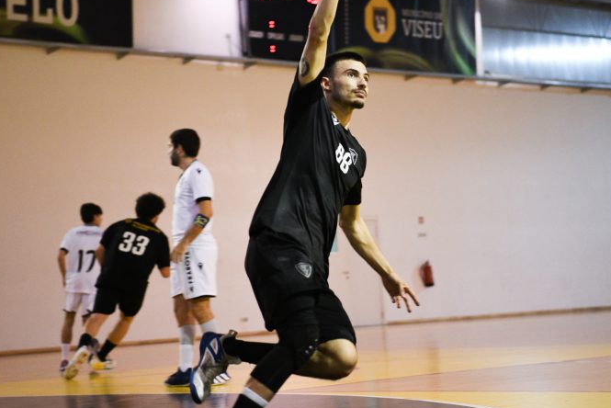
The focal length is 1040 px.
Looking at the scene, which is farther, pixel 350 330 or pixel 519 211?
pixel 519 211

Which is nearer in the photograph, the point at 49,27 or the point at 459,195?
the point at 49,27

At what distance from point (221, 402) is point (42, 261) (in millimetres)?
10277

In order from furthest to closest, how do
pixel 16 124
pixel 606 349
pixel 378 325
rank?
1. pixel 378 325
2. pixel 16 124
3. pixel 606 349

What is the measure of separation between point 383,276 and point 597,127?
823 inches

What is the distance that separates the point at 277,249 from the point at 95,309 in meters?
6.48

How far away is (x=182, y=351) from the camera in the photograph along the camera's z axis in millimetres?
9569

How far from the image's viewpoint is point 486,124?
76.1ft

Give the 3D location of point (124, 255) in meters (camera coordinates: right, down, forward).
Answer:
(-1.86, 0.52, 10.68)

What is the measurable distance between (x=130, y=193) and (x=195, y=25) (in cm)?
344

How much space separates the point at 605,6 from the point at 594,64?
61.7 inches

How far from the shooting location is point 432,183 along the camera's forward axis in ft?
72.7

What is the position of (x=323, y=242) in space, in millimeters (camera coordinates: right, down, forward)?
(84, 176, 4826)

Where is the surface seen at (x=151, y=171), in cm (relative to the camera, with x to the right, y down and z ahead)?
(-275, -58, 1849)

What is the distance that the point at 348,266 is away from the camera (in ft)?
68.6

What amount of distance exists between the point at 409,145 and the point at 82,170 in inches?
289

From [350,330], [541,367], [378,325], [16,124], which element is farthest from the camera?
[378,325]

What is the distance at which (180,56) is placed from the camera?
18885 mm

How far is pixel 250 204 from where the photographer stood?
1959 centimetres

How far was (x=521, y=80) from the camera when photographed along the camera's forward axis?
77.4 ft

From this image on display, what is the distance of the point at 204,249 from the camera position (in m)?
9.44

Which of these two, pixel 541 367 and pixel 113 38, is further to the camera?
pixel 113 38

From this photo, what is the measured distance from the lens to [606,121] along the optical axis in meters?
25.1
